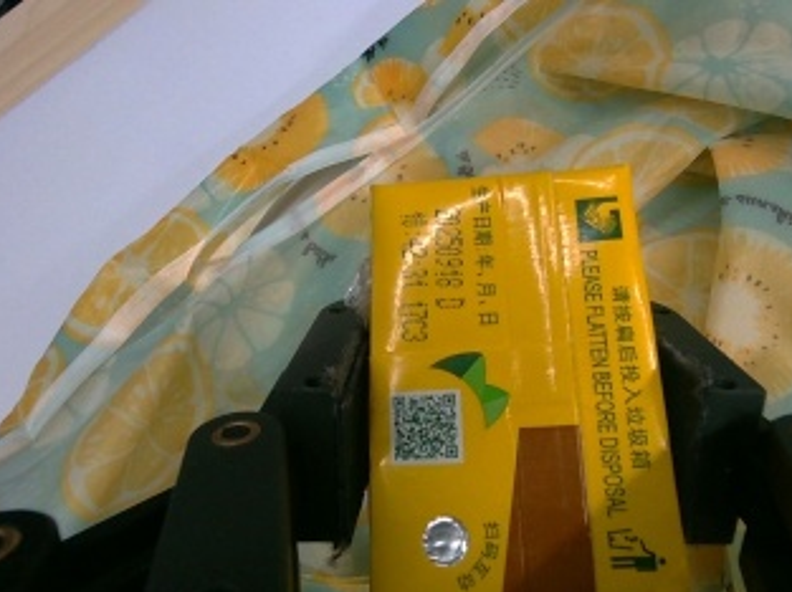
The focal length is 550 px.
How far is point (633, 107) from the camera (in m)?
0.182
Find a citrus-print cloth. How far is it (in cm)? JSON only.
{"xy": [785, 112], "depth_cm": 15.0}
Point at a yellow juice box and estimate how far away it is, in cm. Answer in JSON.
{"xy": [525, 512], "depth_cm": 6.4}
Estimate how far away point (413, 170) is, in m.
0.193
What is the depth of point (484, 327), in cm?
7.1
